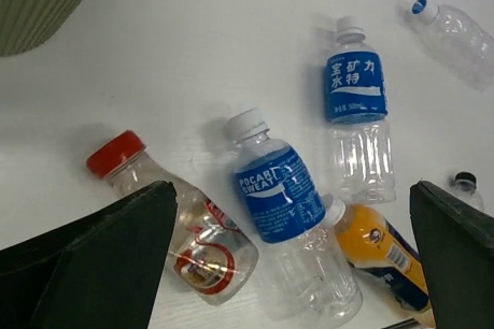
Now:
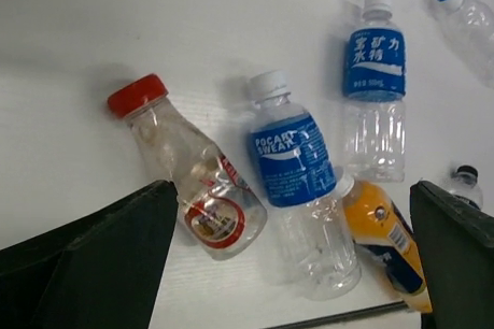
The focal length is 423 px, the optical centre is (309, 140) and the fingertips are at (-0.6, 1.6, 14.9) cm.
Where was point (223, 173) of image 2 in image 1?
[210, 217]
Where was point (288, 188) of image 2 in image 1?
[277, 224]
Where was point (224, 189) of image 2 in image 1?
[213, 233]
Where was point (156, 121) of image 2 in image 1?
[136, 177]
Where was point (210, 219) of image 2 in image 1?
[199, 267]
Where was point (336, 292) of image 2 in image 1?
[339, 321]
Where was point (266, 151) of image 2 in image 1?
[250, 190]
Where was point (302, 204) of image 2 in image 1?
[293, 238]
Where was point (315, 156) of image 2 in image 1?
[301, 189]
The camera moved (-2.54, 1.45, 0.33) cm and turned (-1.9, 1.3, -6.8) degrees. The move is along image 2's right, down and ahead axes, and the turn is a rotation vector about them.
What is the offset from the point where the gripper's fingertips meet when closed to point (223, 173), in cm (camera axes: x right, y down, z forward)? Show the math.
In image 1: (210, 217)
Lens distortion: small
Corrected for the turn = (210, 217) rotated by (1.9, -1.3, 6.8) degrees = (193, 190)
Parallax in x = 193 − 223 = -30 px
Pixels from centre = 193 − 309 = -116 px
Depth = (focal length × move right − pixels from centre × move ahead) ÷ parallax = (423 × (-2.54) − (-116) × 0.33) ÷ (-30) = (-1074.42 − (-38.28)) ÷ (-30) = -1036.14 ÷ (-30) = 34.5 cm
Right of the camera = (x − centre x) × depth ÷ focal length = (223 − 309) × 34.5 ÷ 423 = -7.0 cm
Down from the camera = (y − centre y) × depth ÷ focal length = (173 − 140) × 34.5 ÷ 423 = 2.7 cm
From the fingertips = (right, down, depth) − fingertips = (-7.0, 2.7, 34.5) − (-0.6, 1.6, 14.9) = (-6.4, 1.1, 19.6) cm
Between the fingers? no
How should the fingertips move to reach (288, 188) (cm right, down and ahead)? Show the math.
In image 1: (277, 224)
Lens distortion: small
Corrected for the turn = (277, 224) rotated by (1.9, -1.3, 6.8) degrees = (259, 205)
Parallax in x = 259 − 288 = -29 px
Pixels from centre = 259 − 309 = -50 px
Depth = (focal length × move right − pixels from centre × move ahead) ÷ parallax = (423 × (-2.54) − (-50) × 0.33) ÷ (-29) = (-1074.42 − (-16.5)) ÷ (-29) = -1057.92 ÷ (-29) = 36.5 cm
Right of the camera = (x − centre x) × depth ÷ focal length = (288 − 309) × 36.5 ÷ 423 = -1.8 cm
Down from the camera = (y − centre y) × depth ÷ focal length = (188 − 140) × 36.5 ÷ 423 = 4.1 cm
From the fingertips = (right, down, depth) − fingertips = (-1.8, 4.1, 36.5) − (-0.6, 1.6, 14.9) = (-1.2, 2.5, 21.6) cm
Between the fingers? no
